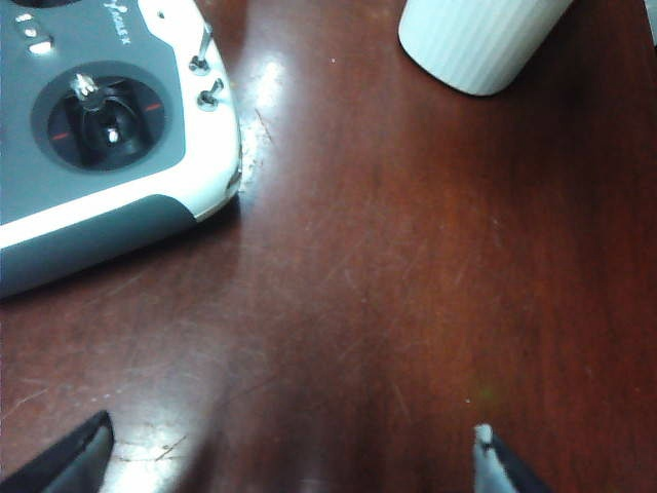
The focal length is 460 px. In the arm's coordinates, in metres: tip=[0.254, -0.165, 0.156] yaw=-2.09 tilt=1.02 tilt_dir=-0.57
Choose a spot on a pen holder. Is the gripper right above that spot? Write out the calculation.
Pen holder: at (477, 42)
Spot straight below the gripper: (285, 473)
Offset right in the image ≈ 0.093 m
Offset up in the image ≈ 0.225 m
Image right, in the arm's axes = (cos(yaw), sin(yaw)) = (cos(-2.09), sin(-2.09)) = (-0.496, -0.868)
Image up, in the arm's axes = (-sin(yaw), cos(yaw)) = (0.868, -0.496)
Move = offset right × image right + offset up × image up = 0.093 × (-0.496, -0.868) + 0.225 × (0.868, -0.496) = (0.149, -0.192) m
Goal = tip + move = (0.254, -0.165) + (0.149, -0.192) = (0.403, -0.357) m
Distance to move = √(0.149² + (-0.192)²) = 0.243 m
Lined up (within 0.02 m)? 0.243 ≥ 0.02, so no
